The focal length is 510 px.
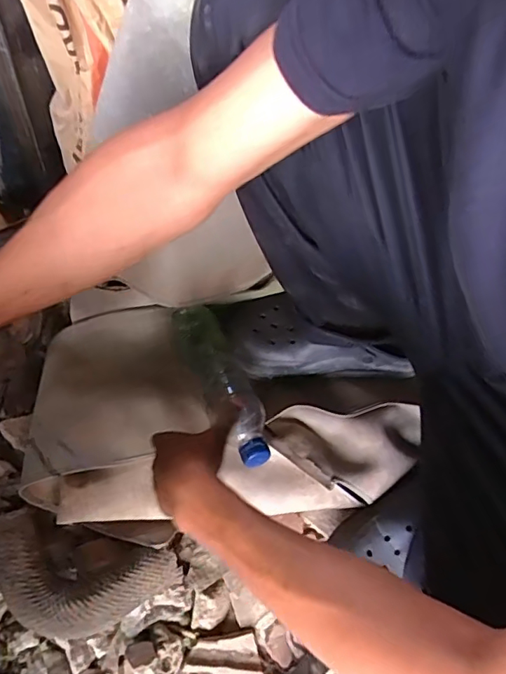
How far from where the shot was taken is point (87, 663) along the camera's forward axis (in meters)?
0.566

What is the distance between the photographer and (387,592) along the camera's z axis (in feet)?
1.047

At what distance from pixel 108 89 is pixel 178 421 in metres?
0.360

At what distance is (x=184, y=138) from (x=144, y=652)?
0.544 metres

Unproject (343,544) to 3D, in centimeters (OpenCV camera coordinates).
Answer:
(10.6, 24.2, 59.2)

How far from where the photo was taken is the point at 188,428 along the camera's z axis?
23.85 inches

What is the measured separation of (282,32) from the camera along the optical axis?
0.284m

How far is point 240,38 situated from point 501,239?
8.00 inches

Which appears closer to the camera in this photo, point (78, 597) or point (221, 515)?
point (221, 515)

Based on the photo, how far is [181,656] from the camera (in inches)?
22.74

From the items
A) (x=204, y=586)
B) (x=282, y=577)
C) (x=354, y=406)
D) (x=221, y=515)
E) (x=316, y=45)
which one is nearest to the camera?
(x=316, y=45)

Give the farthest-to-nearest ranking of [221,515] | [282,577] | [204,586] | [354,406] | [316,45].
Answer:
[354,406]
[204,586]
[221,515]
[282,577]
[316,45]

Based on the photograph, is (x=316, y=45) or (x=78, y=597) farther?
(x=78, y=597)

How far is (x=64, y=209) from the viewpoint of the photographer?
36.5cm

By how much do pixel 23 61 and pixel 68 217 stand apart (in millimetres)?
313

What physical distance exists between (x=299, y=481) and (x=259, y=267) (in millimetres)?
269

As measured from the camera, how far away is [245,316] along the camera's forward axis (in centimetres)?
66.2

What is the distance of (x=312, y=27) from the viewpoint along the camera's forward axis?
0.267m

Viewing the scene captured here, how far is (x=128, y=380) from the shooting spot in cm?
63.8

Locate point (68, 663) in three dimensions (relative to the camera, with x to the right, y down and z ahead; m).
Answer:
(-0.206, 0.364, 0.566)

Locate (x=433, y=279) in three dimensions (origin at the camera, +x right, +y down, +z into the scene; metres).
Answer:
(0.152, -0.048, 0.427)

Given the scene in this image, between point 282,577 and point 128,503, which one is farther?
point 128,503

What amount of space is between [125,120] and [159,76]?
5.1cm
